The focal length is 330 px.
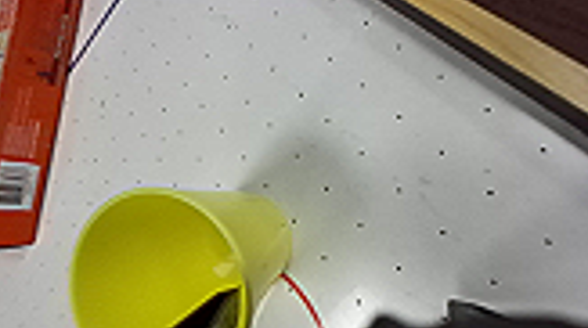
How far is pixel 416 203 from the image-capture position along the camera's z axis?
151mm

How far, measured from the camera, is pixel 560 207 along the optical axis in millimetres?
127

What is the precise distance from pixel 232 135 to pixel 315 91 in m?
0.060

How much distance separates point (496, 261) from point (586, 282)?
28mm

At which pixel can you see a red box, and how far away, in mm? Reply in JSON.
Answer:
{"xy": [30, 109], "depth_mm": 281}

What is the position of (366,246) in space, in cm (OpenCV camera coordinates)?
(3.5, 4.0, 15.8)

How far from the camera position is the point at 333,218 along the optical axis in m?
0.168

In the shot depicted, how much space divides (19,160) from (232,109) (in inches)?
8.21

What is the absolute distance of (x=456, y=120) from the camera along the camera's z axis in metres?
0.148

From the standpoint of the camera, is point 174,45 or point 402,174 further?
point 174,45

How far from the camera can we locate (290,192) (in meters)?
0.181

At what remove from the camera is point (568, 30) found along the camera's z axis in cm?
76.6

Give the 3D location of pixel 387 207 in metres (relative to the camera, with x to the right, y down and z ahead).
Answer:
(0.045, 0.021, 0.156)

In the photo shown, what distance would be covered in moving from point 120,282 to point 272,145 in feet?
0.337

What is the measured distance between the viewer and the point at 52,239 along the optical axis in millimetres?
279

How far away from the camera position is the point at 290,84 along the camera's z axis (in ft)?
0.628

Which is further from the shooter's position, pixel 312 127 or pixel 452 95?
pixel 312 127

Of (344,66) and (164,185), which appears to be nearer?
(344,66)
